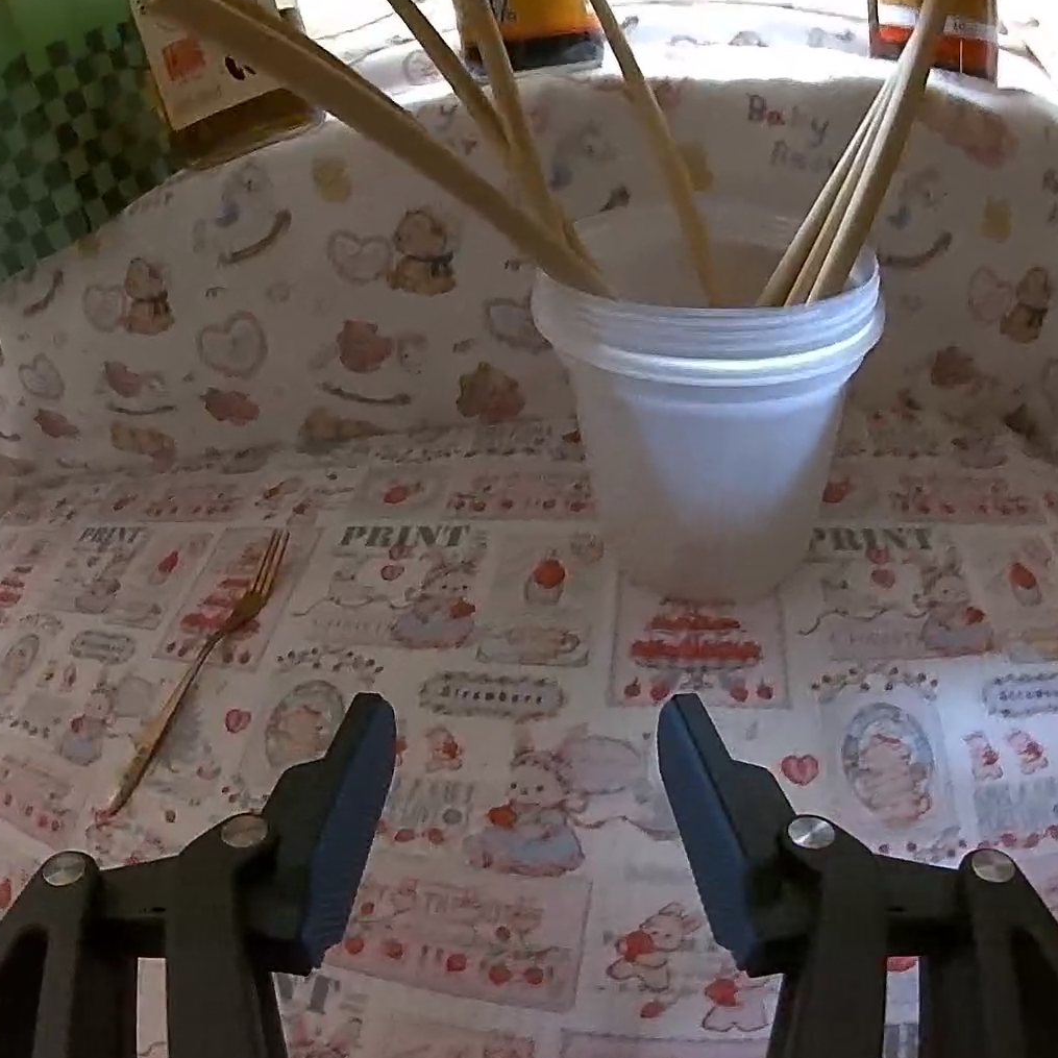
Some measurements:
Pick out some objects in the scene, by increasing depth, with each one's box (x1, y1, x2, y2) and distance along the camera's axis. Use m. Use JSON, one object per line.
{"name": "white plastic bucket", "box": [533, 201, 883, 601], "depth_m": 0.150}
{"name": "wooden chopstick", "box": [756, 72, 894, 307], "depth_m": 0.168}
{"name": "metal fork", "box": [100, 528, 289, 817], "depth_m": 0.235}

